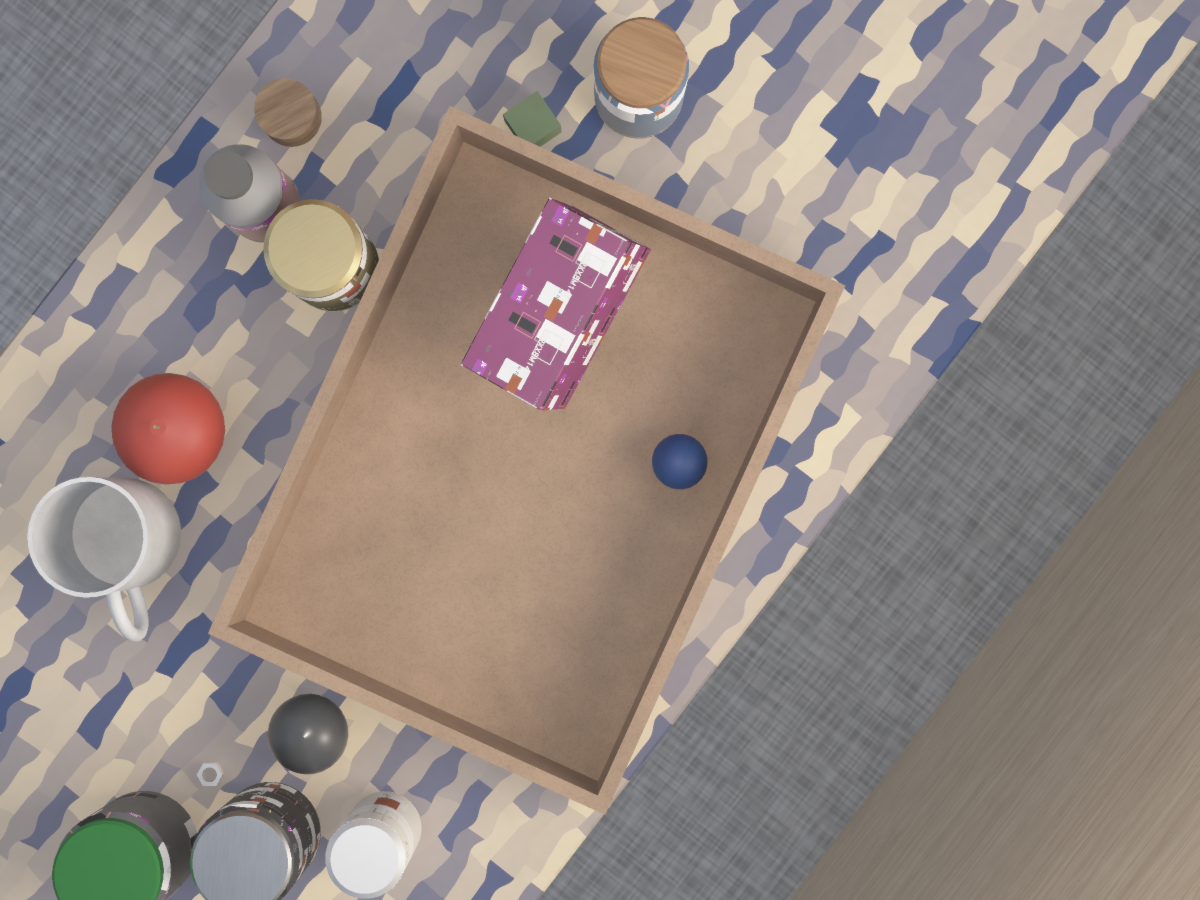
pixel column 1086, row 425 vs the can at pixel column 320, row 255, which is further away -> Pixel column 1086, row 425
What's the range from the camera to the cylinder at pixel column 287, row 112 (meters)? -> 1.51 metres
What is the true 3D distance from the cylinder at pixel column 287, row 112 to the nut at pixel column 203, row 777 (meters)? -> 0.48 metres
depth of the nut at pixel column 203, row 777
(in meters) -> 1.53 metres
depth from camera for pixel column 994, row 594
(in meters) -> 2.46 metres
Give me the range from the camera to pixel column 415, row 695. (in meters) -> 1.54 metres
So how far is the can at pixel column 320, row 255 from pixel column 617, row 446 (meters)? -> 0.26 metres
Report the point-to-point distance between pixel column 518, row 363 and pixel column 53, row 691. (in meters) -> 0.43 metres
